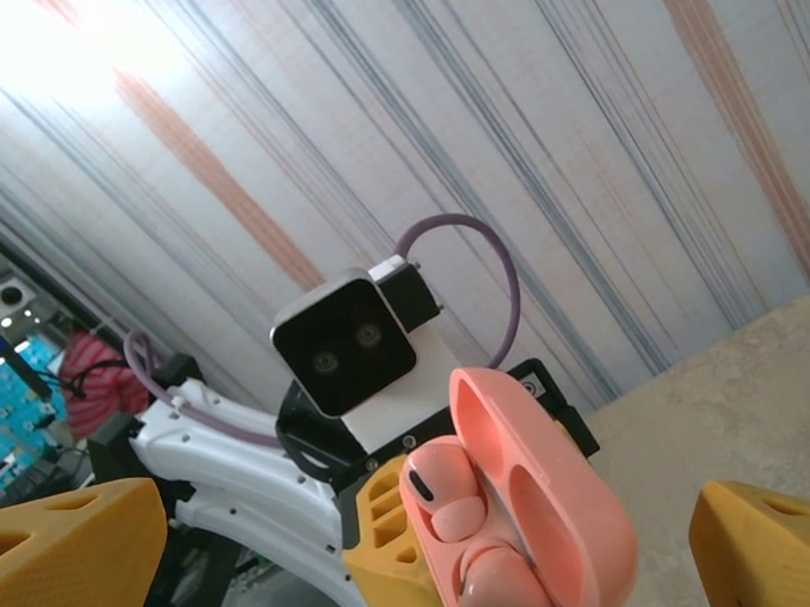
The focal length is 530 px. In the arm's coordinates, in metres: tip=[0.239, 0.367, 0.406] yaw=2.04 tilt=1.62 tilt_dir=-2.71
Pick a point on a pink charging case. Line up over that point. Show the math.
Pink charging case: at (595, 571)
Where the gripper would land: (477, 557)
Error right in the picture ≈ 0.021 m
Error up in the picture ≈ -0.016 m
Picture right, in the arm's axes = (cos(yaw), sin(yaw)) = (cos(2.04), sin(2.04)) = (-0.452, 0.892)
Picture up, in the arm's axes = (-sin(yaw), cos(yaw)) = (-0.892, -0.452)
Move = error right × picture right + error up × picture up = 0.021 × (-0.452, 0.892) + (-0.016) × (-0.892, -0.452) = (0.005, 0.026) m
Target = tip + move = (0.239, 0.367) + (0.005, 0.026) = (0.244, 0.393) m
Length of the move = √(0.005² + 0.026²) = 0.026 m
Lined up to begin with (within 0.02 m)? 0.026 ≥ 0.02, so no
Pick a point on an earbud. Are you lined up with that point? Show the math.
Earbud: at (442, 477)
Where the gripper would land: (477, 557)
Error right in the picture ≈ -0.003 m
Error up in the picture ≈ 0.017 m
Picture right, in the arm's axes = (cos(yaw), sin(yaw)) = (cos(2.04), sin(2.04)) = (-0.452, 0.892)
Picture up, in the arm's axes = (-sin(yaw), cos(yaw)) = (-0.892, -0.452)
Move = error right × picture right + error up × picture up = -0.003 × (-0.452, 0.892) + 0.017 × (-0.892, -0.452) = (-0.014, -0.010) m
Target = tip + move = (0.239, 0.367) + (-0.014, -0.010) = (0.225, 0.357) m
Length of the move = √((-0.014)² + (-0.010)²) = 0.017 m
Lined up (within 0.02 m)? 0.017 < 0.02, so yes
